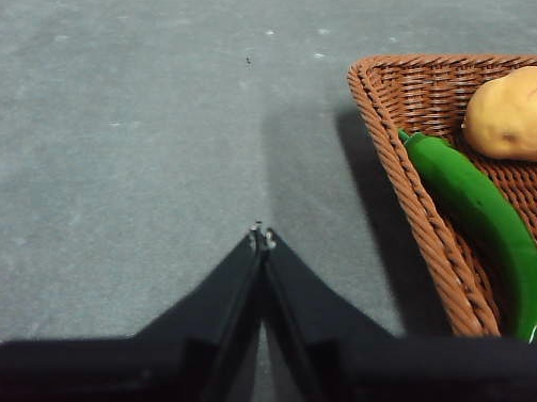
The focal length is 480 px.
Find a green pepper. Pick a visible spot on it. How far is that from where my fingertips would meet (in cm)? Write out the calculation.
Where the fingertips would meet: pixel (261, 244), depth ≈ 13.3 cm
Green pepper: pixel (461, 189), depth ≈ 27.4 cm
Ahead = object depth − fingertip depth = 27.4 − 13.3 = 14.1 cm
Right of the fingertips ≈ 11.2 cm
Down from the fingertips ≈ -0.3 cm
Distance = √(ahead² + right² + down²) = √(14.1² + 11.2² + (-0.3)²) = 18.0 cm
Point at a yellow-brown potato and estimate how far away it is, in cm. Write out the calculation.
Location: (535, 113)
Edges: (528, 66), (528, 159)
Apparent size = 159 − 66 = 93 px
Actual size ≈ 6.3 cm
Distance = focal length × actual size ÷ apparent size = 480 × 6.3 ÷ 93 = 32.5 cm
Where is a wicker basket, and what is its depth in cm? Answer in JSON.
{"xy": [414, 92], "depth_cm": 36.8}
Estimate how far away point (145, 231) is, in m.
0.294
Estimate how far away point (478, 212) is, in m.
0.261
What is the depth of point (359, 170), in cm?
35.0
